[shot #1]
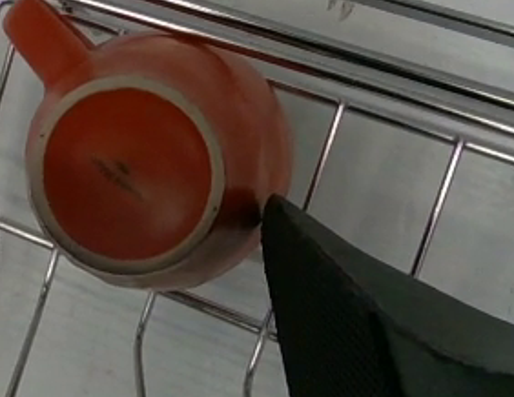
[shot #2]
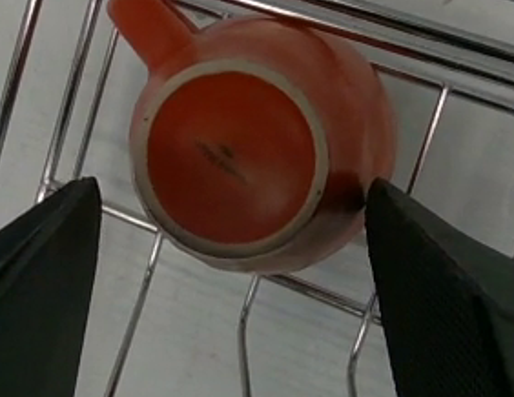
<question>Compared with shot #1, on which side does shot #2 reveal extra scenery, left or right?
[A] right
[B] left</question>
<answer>[B] left</answer>
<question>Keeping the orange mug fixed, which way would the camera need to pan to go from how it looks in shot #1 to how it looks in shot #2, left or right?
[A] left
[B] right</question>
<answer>[A] left</answer>
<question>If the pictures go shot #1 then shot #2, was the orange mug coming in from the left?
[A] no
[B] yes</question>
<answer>[B] yes</answer>
